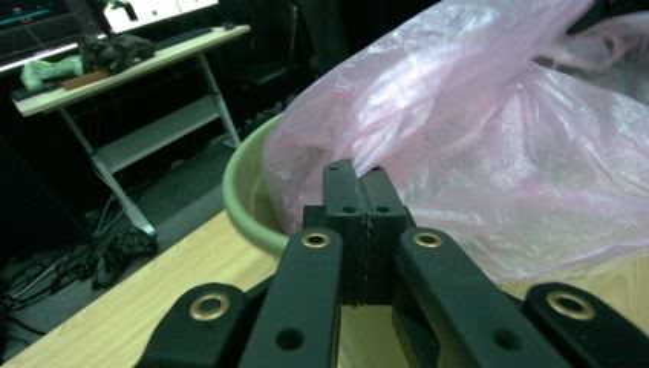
The camera's distance to the point at (438,183) comes out to 14.8 cm.
In camera coordinates, the point at (487,98) has a depth of 15.9 cm.
The vector from the point at (233,305) to the point at (215,82) has a length of 213.2 cm.
In camera coordinates, the point at (484,186) has a depth of 14.8 cm.
